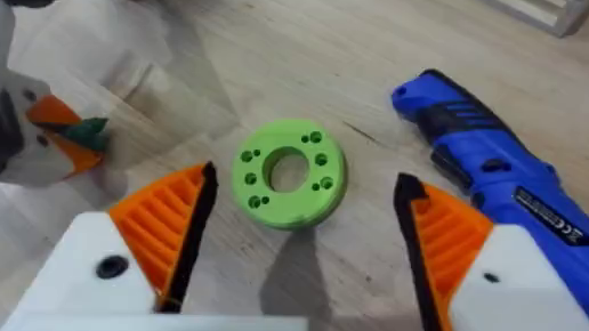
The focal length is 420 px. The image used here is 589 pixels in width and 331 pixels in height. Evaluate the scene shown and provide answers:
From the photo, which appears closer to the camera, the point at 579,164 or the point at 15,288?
the point at 579,164

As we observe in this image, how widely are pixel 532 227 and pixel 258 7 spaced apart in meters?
0.302

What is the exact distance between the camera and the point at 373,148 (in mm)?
332

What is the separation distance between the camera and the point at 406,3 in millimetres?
366

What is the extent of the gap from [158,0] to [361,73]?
0.235 m

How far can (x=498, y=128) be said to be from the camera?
0.280 metres

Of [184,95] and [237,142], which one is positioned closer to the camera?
[237,142]

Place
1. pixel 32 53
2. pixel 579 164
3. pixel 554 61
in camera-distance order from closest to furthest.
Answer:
pixel 579 164, pixel 554 61, pixel 32 53

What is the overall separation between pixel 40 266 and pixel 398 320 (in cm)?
30.4

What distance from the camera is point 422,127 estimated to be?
0.305 meters

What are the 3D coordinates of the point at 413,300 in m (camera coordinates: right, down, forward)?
(0.083, 0.094, 0.292)

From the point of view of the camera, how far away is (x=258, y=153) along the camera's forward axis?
0.337 m

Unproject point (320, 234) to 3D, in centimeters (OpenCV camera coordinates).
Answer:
(2.0, 5.3, 32.0)

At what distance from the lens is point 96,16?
44.7 centimetres

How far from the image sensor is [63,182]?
38.9 cm

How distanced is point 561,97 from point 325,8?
20.8cm

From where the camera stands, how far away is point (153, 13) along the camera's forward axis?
43.0 centimetres

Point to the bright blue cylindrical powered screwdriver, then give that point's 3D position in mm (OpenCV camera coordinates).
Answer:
(509, 186), at (135, 13, 261)
